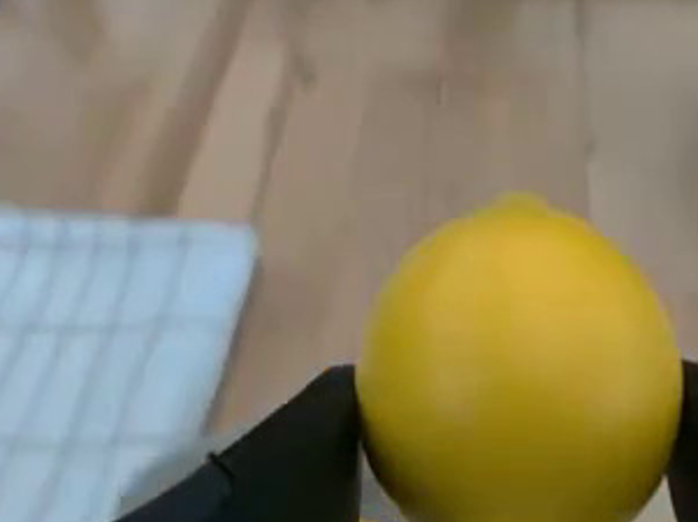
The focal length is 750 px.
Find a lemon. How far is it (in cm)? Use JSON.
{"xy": [520, 400], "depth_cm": 8.0}
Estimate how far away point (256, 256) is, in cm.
38.7
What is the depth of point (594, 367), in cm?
8.2
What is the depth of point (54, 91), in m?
0.477
